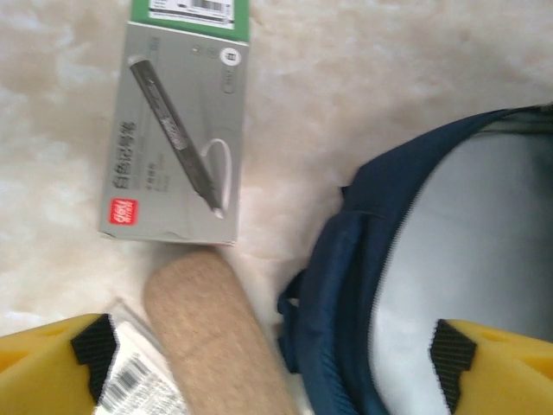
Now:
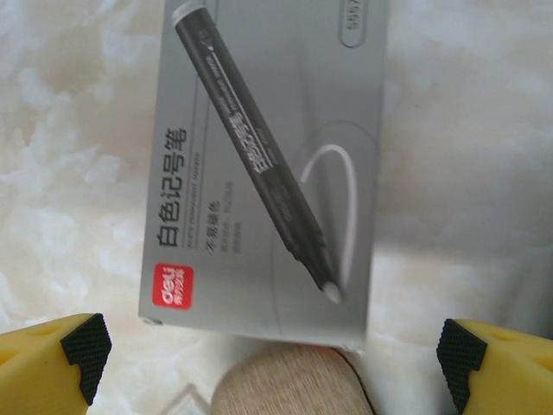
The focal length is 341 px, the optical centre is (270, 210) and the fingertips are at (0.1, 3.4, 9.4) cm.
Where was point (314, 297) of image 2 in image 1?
[208, 216]
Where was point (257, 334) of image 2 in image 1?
[175, 239]
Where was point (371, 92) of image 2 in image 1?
[238, 116]
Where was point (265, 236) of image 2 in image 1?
[182, 183]
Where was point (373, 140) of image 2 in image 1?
[239, 138]
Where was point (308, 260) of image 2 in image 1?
[205, 196]
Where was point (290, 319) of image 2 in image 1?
[195, 228]
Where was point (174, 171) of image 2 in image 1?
[127, 146]
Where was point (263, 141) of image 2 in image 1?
[182, 133]
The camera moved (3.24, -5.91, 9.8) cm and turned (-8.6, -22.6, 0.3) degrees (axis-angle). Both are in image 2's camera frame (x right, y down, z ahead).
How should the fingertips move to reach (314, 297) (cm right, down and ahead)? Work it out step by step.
In image 1: (208, 216)
Lens distortion: small
With the camera's turn undone = (208, 216) rotated by (8.6, 22.6, -0.3) degrees = (345, 164)
Disparity in y = 164 − 297 = -133 px
Pixels from centre = 164 − 210 = -46 px
Depth = (focal length × move down − pixels from centre × move ahead) / disparity = (341 × (-5.91) − (-46) × 9.8) / (-133) = (-2015.31 − (-450.8)) / (-133) = -1564.51 / (-133) = 11.8 cm
Right of the camera = (x − centre x) × depth / focal length = (314 − 270) × 11.8 / 341 = 1.5 cm
Down from the camera = (y − centre y) × depth / focal length = (297 − 210) × 11.8 / 341 = 3.0 cm
From the fingertips = (right, down, depth) − fingertips = (1.5, 3.0, 11.8) − (0.1, 3.4, 9.4) = (1.4, -0.4, 2.4) cm
Would closing now pinch that exact spot? no
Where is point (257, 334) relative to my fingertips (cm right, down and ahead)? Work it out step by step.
In image 1: (175, 239)
Lens distortion: small
With the camera's turn undone = (175, 239) rotated by (8.6, 22.6, -0.3) degrees = (312, 187)
Disparity in y = 187 − 334 = -147 px
Pixels from centre = 187 − 210 = -23 px
Depth = (focal length × move down − pixels from centre × move ahead) / disparity = (341 × (-5.91) − (-23) × 9.8) / (-147) = (-2015.31 − (-225.4)) / (-147) = -1789.91 / (-147) = 12.2 cm
Right of the camera = (x − centre x) × depth / focal length = (257 − 270) × 12.2 / 341 = -0.5 cm
Down from the camera = (y − centre y) × depth / focal length = (334 − 210) × 12.2 / 341 = 4.4 cm
From the fingertips = (right, down, depth) − fingertips = (-0.5, 4.4, 12.2) − (0.1, 3.4, 9.4) = (-0.6, 1.0, 2.8) cm
Would closing now pinch that exact spot? no
